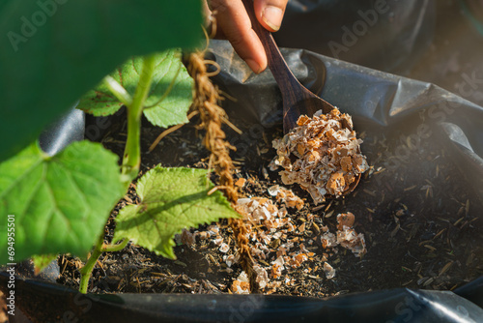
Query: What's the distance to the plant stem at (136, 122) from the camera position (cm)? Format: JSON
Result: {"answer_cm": 33.0}
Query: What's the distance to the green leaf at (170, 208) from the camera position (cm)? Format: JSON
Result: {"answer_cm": 37.1}
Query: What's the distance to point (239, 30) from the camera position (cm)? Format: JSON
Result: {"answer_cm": 52.3}
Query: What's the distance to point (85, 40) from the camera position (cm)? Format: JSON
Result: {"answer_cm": 26.1}
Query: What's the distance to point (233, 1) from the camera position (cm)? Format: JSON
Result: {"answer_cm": 51.7}
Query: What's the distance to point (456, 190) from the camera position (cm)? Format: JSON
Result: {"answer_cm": 54.4}
